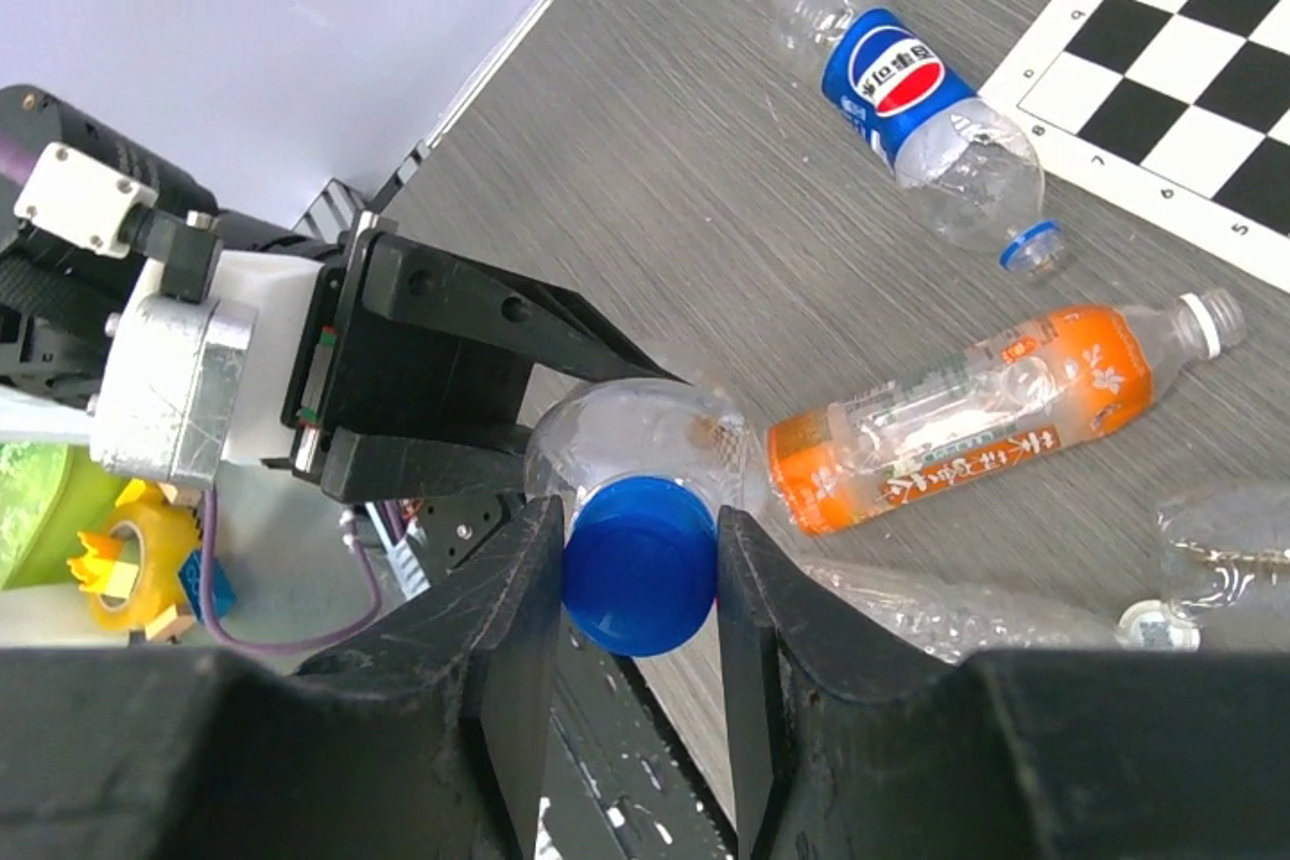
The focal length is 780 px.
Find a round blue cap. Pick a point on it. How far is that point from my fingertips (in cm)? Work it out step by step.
Where the fingertips would meet: pixel (638, 520), depth ≈ 14.9 cm
Round blue cap: pixel (642, 547), depth ≈ 13.6 cm
Ahead = object depth - fingertip depth = 13.6 - 14.9 = -1.3 cm
Right of the fingertips ≈ 0.1 cm
Down from the fingertips ≈ 0.3 cm
Straight-line distance = √(ahead² + right² + down²) = √((-1.3)² + 0.1² + 0.3²) = 1.3 cm
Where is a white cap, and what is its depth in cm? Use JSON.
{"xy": [1154, 627], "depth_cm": 34.3}
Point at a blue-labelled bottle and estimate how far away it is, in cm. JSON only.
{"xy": [642, 455], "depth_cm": 18.7}
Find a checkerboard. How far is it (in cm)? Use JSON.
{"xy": [1212, 108], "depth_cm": 37.8}
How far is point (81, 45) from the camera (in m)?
0.555
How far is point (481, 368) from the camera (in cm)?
27.3
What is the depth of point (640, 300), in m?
0.535
